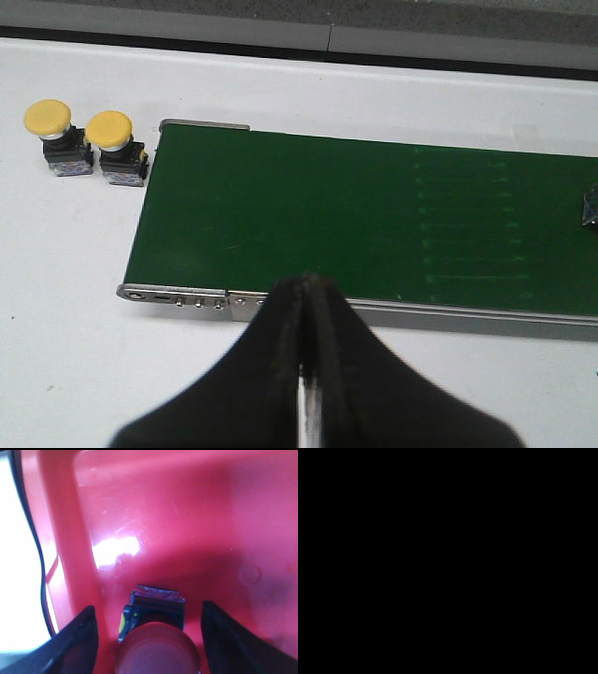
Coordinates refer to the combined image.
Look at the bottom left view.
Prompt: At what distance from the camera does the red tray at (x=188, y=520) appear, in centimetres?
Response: It's 17.0 cm away.

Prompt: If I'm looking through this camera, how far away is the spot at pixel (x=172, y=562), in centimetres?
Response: Somewhere near 17.5 cm.

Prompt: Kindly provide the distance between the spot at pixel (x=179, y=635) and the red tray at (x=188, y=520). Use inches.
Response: approx 3.6 in

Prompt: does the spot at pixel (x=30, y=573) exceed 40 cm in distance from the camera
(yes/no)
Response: no

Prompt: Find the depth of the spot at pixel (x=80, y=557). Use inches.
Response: Estimated at 6.5 in.

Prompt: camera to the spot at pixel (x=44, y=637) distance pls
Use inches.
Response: About 7.3 in.

